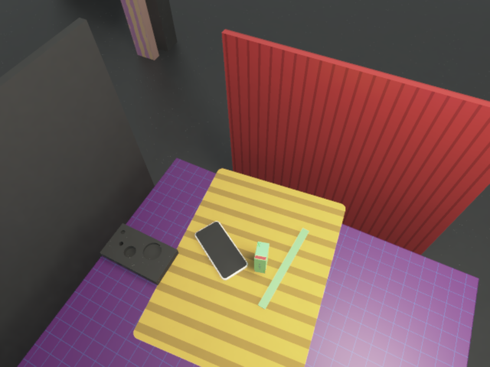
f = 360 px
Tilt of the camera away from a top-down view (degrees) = 34
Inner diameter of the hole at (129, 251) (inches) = 1.1
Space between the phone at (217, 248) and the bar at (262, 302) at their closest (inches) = 2.6
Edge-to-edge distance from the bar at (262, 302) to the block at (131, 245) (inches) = 8.8
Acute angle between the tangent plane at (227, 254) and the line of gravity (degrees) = 90
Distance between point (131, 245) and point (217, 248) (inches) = 8.1
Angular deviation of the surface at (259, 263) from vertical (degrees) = 1
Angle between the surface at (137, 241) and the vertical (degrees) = 90
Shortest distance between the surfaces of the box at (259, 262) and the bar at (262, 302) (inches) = 0.9
